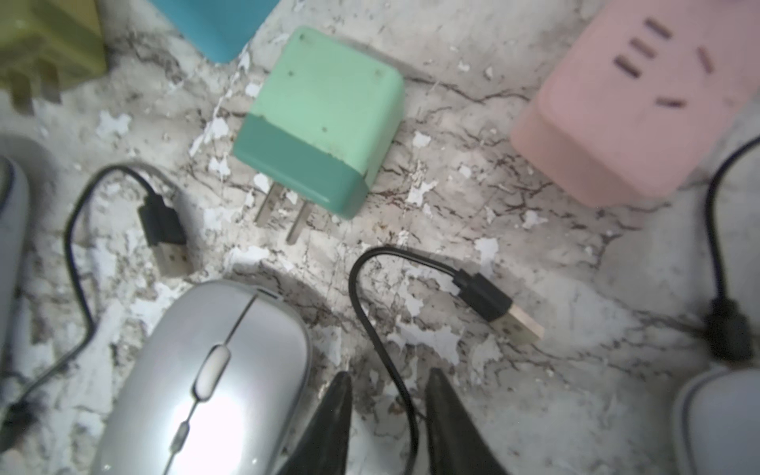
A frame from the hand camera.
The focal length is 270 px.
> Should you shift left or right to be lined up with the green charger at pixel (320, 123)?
left
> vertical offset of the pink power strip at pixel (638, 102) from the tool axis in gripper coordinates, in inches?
3.4 in up
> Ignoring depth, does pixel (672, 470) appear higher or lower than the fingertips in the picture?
lower
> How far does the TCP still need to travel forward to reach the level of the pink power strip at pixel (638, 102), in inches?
0.8 in
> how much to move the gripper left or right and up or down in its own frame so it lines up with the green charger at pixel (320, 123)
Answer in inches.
0.8 in left and 3.2 in up
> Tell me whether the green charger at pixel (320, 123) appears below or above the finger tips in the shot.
above
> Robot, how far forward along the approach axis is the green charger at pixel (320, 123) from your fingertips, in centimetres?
2.4 cm
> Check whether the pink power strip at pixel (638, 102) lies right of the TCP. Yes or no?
yes
